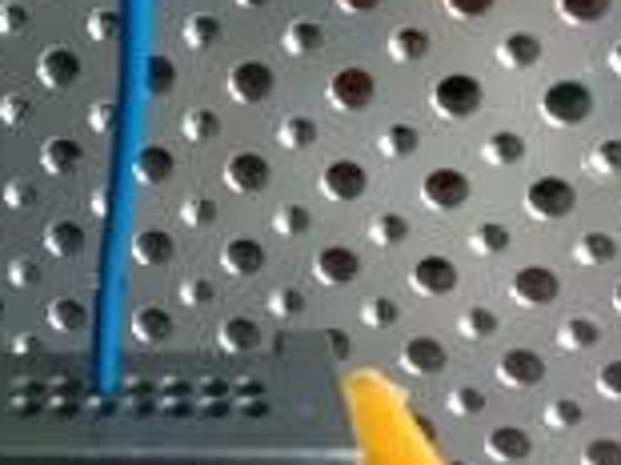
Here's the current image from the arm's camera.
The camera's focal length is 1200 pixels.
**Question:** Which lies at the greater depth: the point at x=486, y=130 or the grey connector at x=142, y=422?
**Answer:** The point at x=486, y=130.

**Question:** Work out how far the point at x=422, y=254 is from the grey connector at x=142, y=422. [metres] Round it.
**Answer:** About 0.15 metres.

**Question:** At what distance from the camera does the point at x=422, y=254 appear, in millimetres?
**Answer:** About 259 millimetres.

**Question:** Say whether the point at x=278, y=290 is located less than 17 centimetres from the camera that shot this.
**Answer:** No.

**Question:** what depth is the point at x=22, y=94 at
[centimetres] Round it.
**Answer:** About 25 centimetres.

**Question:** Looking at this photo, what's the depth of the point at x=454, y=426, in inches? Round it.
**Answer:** About 11 inches.

